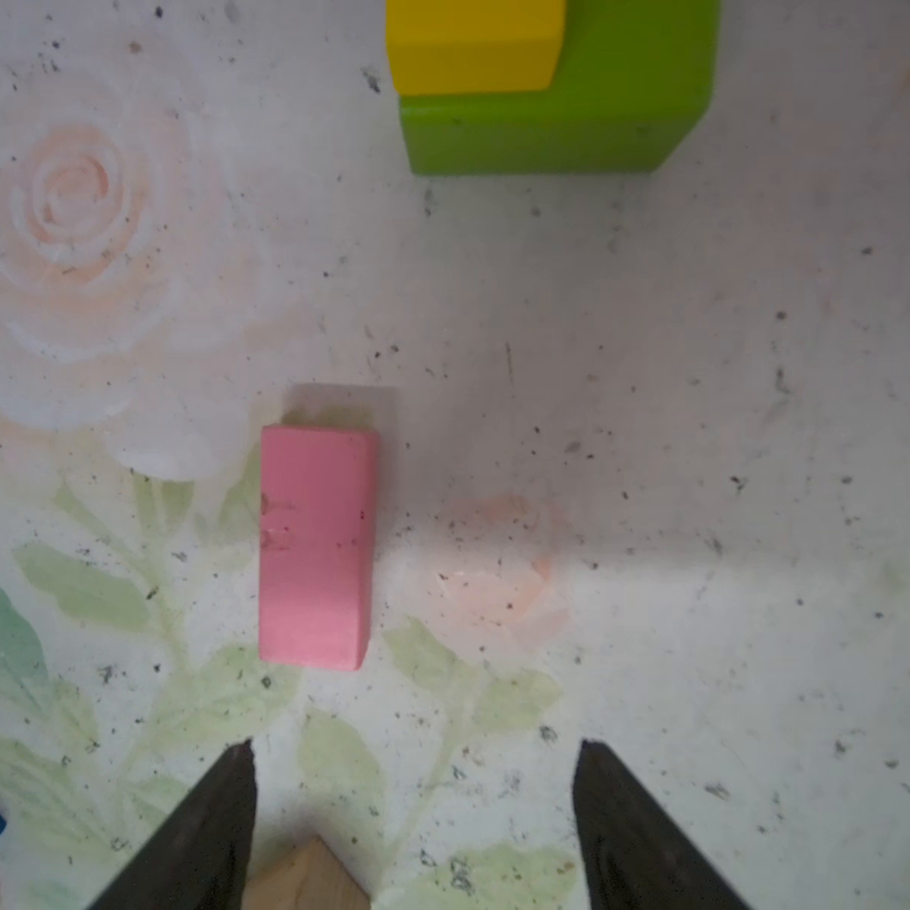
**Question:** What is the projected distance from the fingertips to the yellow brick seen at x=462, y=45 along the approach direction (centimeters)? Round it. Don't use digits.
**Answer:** Five centimetres.

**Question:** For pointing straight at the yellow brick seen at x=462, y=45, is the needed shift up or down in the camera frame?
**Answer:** Up.

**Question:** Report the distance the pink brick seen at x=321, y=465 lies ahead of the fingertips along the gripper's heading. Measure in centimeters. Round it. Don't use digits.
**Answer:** Six centimetres.

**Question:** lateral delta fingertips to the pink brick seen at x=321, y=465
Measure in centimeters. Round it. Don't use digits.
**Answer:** Two centimetres left.

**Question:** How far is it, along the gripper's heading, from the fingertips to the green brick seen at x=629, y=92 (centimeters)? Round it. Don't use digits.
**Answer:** Six centimetres.

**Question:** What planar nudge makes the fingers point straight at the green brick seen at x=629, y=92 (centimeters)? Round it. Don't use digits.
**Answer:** Four centimetres right / eleven centimetres up.

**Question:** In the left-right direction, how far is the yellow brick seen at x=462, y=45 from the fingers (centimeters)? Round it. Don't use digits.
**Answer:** One centimetre right.

